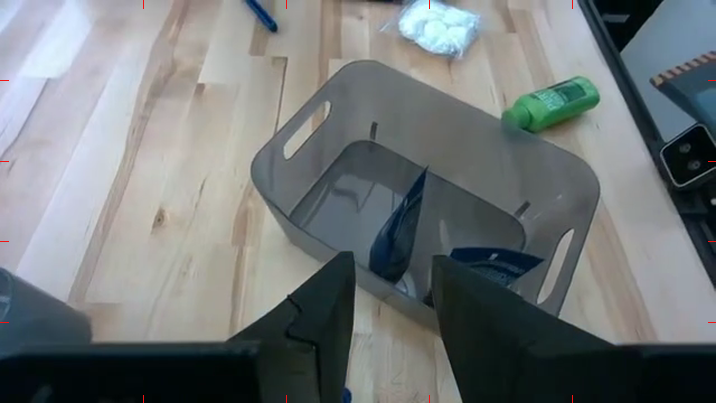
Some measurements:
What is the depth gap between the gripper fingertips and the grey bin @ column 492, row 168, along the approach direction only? ~18.2 cm
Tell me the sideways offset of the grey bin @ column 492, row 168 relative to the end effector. right: 9.3 cm
